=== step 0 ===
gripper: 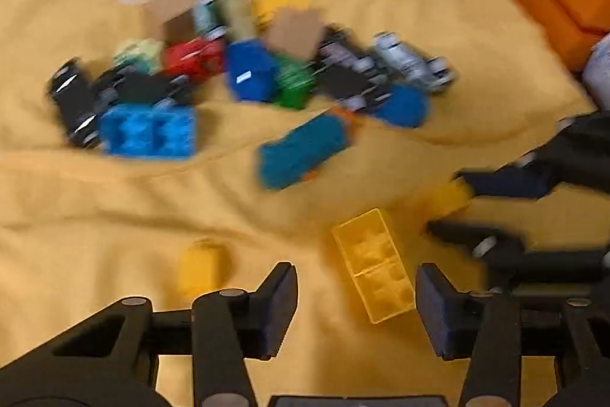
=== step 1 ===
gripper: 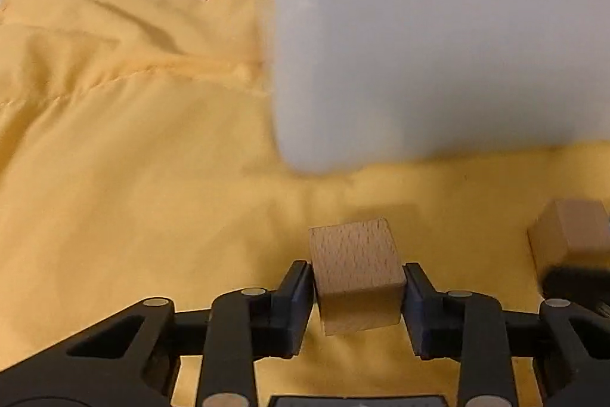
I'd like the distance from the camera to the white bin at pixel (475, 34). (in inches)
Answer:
6.3 inches
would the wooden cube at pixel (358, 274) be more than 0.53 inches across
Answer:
yes
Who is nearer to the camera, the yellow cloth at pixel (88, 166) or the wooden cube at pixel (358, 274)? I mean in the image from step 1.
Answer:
the wooden cube
